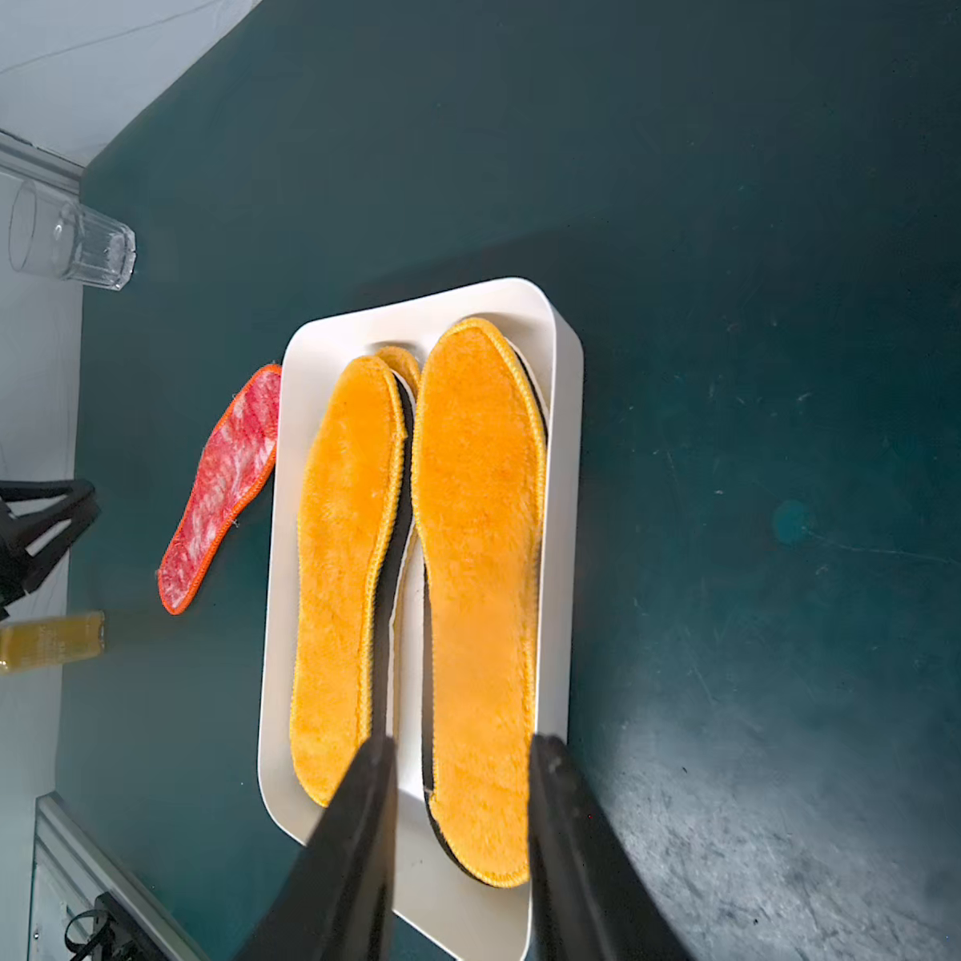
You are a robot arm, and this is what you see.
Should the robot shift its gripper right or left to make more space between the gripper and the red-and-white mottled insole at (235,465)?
right
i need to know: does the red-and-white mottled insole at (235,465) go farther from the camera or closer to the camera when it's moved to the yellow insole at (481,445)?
closer
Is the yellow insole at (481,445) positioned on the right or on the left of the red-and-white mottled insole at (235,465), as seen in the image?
right
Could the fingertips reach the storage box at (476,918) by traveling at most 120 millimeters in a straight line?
no
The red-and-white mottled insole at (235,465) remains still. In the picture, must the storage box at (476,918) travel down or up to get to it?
up
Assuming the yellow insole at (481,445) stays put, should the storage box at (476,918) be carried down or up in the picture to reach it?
up
